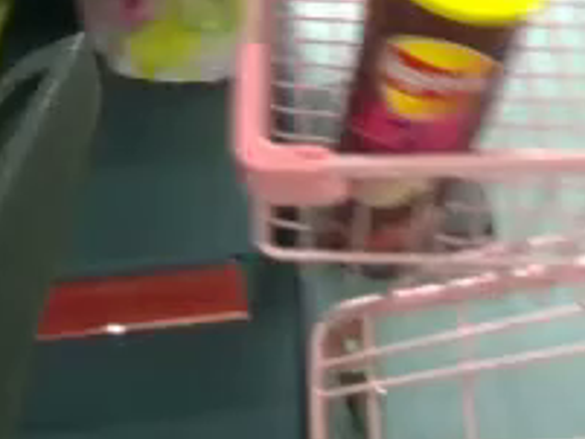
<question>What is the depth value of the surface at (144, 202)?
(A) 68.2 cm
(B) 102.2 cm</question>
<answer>(A)</answer>
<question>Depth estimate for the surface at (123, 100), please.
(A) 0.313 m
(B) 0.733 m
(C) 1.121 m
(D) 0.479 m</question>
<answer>(B)</answer>
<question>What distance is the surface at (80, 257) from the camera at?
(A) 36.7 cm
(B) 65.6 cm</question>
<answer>(B)</answer>
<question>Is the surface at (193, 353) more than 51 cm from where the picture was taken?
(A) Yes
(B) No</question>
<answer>(A)</answer>
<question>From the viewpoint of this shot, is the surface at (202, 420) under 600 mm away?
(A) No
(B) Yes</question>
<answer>(A)</answer>
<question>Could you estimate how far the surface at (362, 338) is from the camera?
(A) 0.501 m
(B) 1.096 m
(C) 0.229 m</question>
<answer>(B)</answer>
